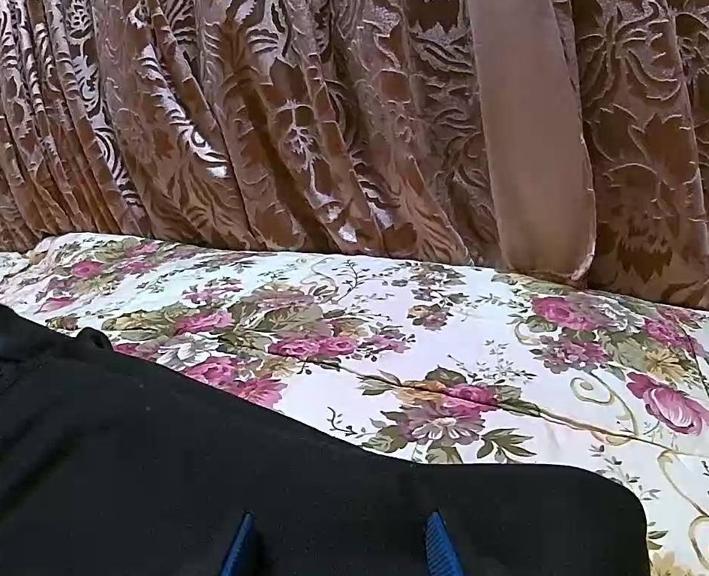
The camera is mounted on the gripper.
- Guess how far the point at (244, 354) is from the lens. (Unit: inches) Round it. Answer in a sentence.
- The estimated depth of the point at (244, 354) from the camera is 12 in.
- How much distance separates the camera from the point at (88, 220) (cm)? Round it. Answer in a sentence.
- The point at (88, 220) sits 73 cm from the camera.
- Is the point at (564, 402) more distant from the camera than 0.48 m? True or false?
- False
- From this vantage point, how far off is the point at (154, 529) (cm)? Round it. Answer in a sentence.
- From the viewpoint of this photo, the point at (154, 529) is 12 cm away.
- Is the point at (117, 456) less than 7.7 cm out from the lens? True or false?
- False
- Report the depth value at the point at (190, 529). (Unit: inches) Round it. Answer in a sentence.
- The estimated depth of the point at (190, 529) from the camera is 5 in.
